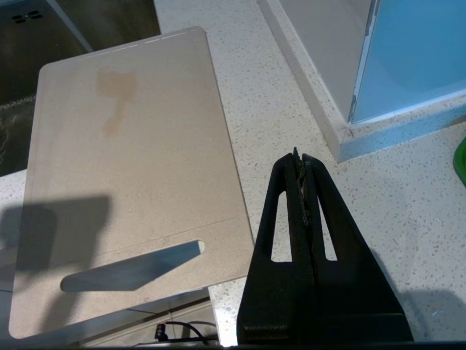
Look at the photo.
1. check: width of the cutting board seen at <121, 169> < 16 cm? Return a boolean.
false
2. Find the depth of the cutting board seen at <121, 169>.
Looks like 382 mm.
